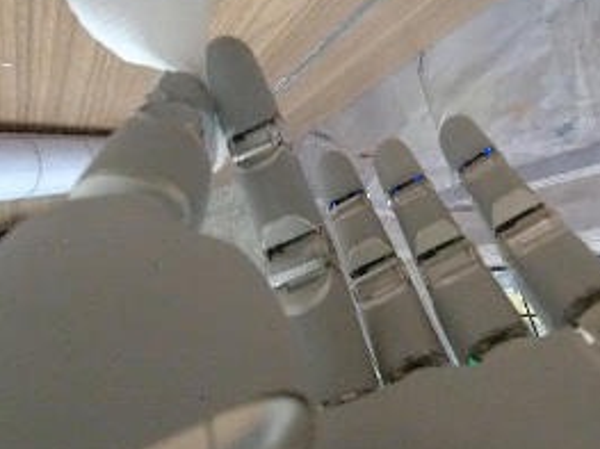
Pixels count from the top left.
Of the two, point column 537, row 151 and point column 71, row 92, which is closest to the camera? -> Point column 71, row 92.
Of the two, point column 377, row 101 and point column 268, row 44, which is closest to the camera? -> Point column 268, row 44.
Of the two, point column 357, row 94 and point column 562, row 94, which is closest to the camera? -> Point column 562, row 94.
